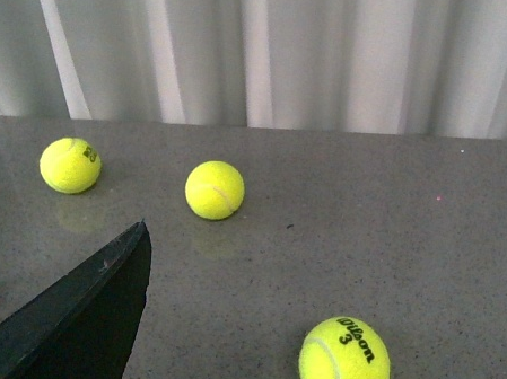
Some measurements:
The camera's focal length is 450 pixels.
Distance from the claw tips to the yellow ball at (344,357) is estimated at 10.2 inches.
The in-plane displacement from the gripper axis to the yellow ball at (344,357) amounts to 1.1 inches to the right and 8.9 inches down.
